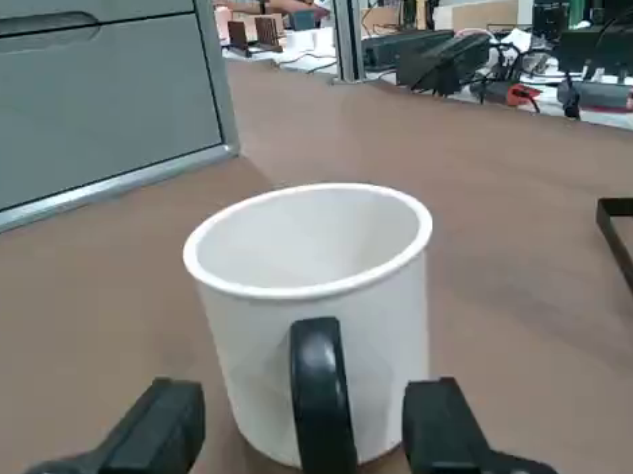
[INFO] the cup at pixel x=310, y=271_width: 8.0 cm
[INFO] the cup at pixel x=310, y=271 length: 12.1 cm
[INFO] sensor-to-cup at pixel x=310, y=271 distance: 25.6 cm
